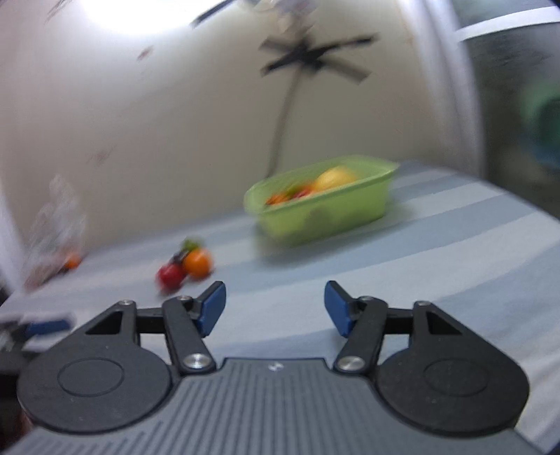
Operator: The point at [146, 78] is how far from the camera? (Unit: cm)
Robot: approximately 43.3cm
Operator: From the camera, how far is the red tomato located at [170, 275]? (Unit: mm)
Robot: approximately 260mm
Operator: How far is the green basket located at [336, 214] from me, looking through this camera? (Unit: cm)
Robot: approximately 25.7cm
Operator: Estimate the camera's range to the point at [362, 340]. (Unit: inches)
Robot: approximately 2.6in
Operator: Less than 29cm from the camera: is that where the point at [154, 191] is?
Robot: no
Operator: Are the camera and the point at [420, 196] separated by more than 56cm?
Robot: no
